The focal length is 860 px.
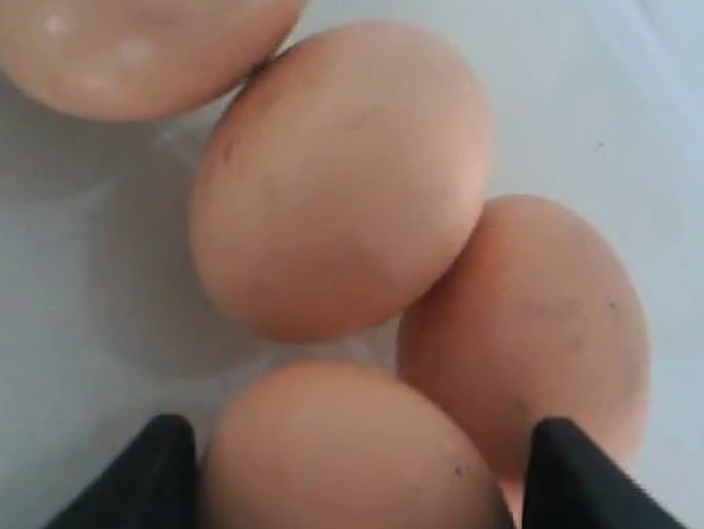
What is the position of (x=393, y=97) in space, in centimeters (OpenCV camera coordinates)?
(0.6, -2.3, 11.7)

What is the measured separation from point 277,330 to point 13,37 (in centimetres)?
5.0

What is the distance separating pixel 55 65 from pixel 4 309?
1.46 inches

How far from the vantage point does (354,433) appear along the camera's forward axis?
0.105 m

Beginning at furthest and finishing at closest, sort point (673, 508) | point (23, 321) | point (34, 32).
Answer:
point (673, 508) → point (23, 321) → point (34, 32)

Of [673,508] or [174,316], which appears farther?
[673,508]

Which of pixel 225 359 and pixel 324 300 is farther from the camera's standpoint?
pixel 225 359

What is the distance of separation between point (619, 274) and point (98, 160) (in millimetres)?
85

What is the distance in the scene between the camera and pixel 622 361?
132 mm

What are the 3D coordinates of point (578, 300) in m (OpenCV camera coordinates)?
(0.035, 0.006, 0.132)

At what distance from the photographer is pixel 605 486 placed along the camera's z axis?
0.098m

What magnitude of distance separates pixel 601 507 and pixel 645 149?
0.531 feet

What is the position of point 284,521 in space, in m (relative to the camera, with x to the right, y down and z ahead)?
(-0.008, 0.030, 0.102)

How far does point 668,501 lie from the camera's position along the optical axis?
200 mm

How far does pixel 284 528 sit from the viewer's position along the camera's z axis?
10.1 cm

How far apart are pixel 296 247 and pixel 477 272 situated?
3.5cm

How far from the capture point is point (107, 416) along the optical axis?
0.126m

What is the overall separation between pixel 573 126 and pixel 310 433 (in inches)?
5.46

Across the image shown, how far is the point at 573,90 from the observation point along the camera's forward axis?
0.221 meters

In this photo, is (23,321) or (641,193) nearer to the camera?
(23,321)

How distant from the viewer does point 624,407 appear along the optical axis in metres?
0.131

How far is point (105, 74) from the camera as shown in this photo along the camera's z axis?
0.105 m

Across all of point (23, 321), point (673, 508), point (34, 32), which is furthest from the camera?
point (673, 508)
